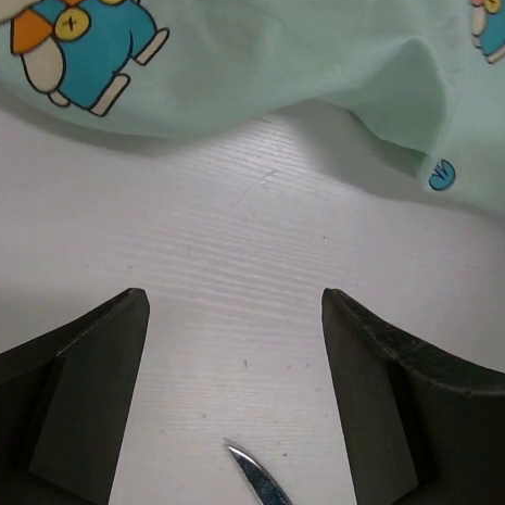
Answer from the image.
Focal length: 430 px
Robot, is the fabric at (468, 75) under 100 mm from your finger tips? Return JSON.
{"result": false}
